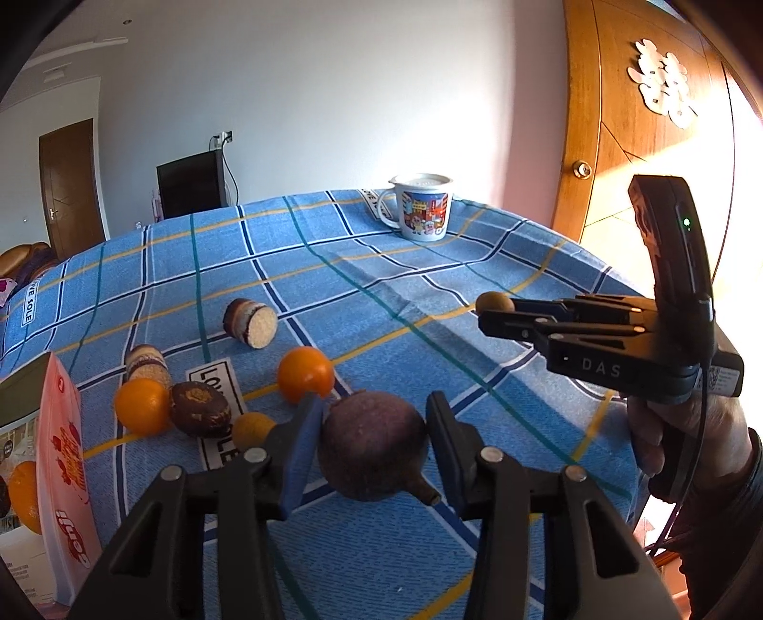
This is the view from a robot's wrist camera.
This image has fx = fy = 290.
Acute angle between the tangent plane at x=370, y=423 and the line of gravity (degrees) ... 82
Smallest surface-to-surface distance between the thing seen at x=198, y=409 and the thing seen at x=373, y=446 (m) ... 0.061
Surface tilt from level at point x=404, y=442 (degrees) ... 25
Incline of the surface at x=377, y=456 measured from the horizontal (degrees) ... 34
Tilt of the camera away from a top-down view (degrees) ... 58
